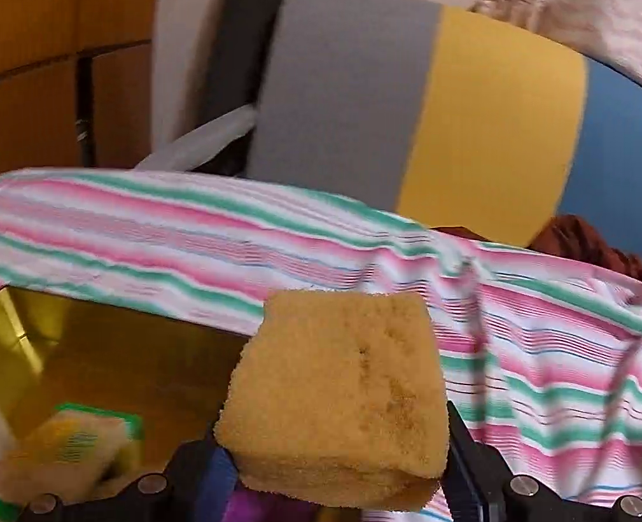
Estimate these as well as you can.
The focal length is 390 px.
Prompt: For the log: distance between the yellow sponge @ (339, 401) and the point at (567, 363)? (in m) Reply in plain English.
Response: Around 0.303 metres.

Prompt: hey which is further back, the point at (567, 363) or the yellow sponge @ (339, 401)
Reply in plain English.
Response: The point at (567, 363) is further away.

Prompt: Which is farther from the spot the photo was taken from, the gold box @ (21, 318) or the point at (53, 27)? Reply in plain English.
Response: That's the point at (53, 27).

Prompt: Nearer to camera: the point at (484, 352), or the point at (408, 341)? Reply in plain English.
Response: I'd say the point at (408, 341).

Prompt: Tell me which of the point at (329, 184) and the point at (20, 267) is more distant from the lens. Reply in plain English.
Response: My answer is the point at (329, 184).

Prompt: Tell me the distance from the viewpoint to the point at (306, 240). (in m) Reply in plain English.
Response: That's 0.390 metres.

